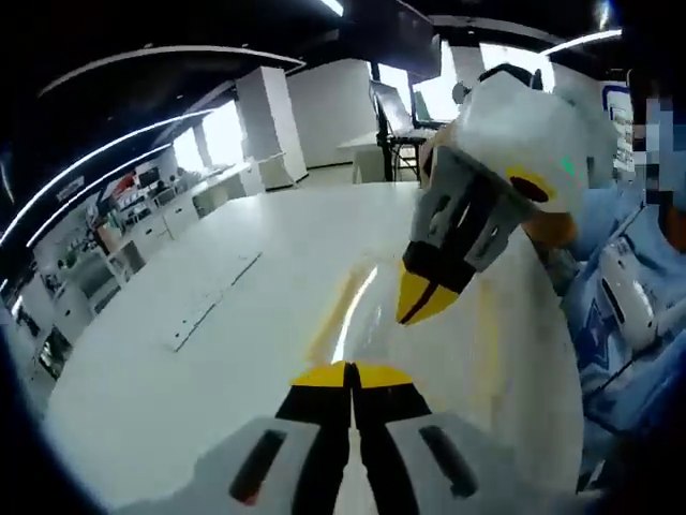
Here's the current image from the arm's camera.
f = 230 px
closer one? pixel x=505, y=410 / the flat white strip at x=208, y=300 pixel x=505, y=410
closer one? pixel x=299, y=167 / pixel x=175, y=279 pixel x=175, y=279
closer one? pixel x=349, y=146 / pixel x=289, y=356 pixel x=289, y=356
